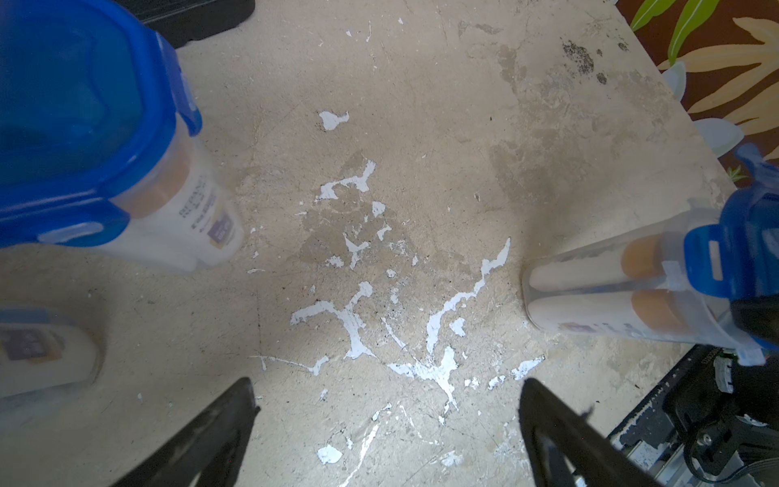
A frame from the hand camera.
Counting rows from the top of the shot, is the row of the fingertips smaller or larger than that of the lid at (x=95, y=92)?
Larger
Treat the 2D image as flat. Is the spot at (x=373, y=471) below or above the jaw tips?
Below
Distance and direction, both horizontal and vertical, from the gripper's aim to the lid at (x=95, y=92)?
Left: 9.6 cm and up: 8.8 cm
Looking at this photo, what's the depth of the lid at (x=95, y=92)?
Approx. 9.0 cm
